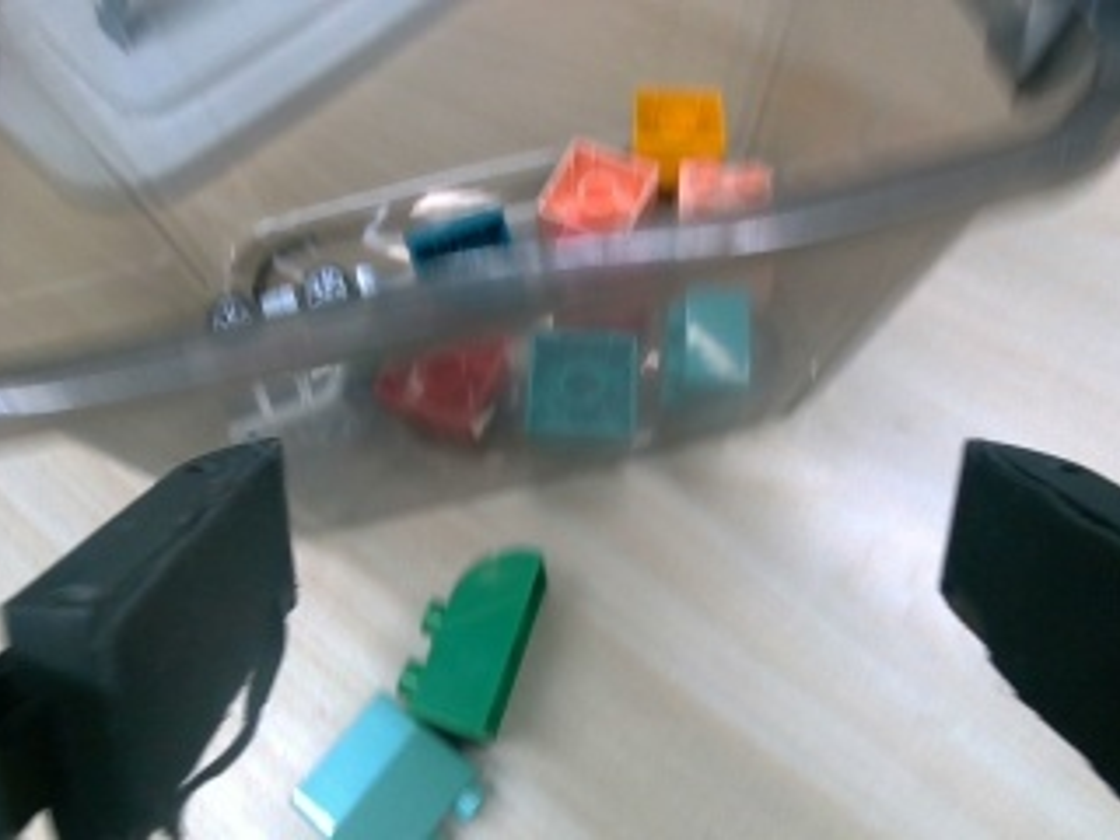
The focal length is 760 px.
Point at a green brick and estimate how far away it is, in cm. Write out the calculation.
Location: (481, 642)
Endpoints: (438, 729), (511, 547)
Size in pixels = √((511 - 438)² + (729 - 547)²) = 196 px
Real size ≈ 4.7 cm
Depth = focal length · real size / size in pixels = 760 · 4.7 / 196 = 18.2 cm
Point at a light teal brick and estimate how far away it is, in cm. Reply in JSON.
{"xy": [376, 792], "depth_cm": 17.6}
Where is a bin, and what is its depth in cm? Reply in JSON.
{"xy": [89, 376], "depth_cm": 11.4}
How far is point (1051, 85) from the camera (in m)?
0.143
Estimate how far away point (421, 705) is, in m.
0.183
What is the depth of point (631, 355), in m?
0.164
